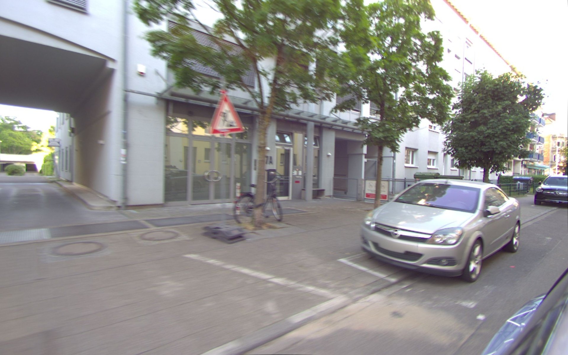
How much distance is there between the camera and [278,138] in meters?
15.2

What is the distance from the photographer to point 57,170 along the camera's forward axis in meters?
27.1

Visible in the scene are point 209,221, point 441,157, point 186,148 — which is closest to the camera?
point 209,221

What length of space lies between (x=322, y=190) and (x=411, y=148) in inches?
400

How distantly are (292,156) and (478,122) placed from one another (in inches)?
432

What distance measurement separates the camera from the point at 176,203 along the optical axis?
32.9 feet

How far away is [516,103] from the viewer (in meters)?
15.8

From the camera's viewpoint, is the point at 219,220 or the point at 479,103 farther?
the point at 479,103

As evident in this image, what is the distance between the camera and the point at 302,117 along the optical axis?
462 inches

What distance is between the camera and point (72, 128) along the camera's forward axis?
17179 millimetres

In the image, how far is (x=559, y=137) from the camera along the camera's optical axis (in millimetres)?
78110

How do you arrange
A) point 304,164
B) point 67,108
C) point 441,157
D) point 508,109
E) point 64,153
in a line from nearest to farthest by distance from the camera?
1. point 304,164
2. point 508,109
3. point 67,108
4. point 64,153
5. point 441,157

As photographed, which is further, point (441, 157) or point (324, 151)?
point (441, 157)

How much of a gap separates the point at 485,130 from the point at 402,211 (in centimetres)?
1466

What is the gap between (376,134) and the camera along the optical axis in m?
8.80

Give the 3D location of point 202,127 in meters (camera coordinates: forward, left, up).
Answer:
(28.67, 7.57, 4.36)

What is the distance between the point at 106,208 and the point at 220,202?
3.69 metres

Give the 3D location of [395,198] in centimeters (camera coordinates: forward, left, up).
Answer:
(568, -223, -45)

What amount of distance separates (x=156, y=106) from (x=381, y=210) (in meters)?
7.66

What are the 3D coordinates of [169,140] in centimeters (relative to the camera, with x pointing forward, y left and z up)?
(986, 370, 107)

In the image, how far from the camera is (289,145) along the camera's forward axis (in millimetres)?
13034

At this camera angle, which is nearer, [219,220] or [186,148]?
[219,220]

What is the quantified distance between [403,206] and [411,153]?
57.6ft
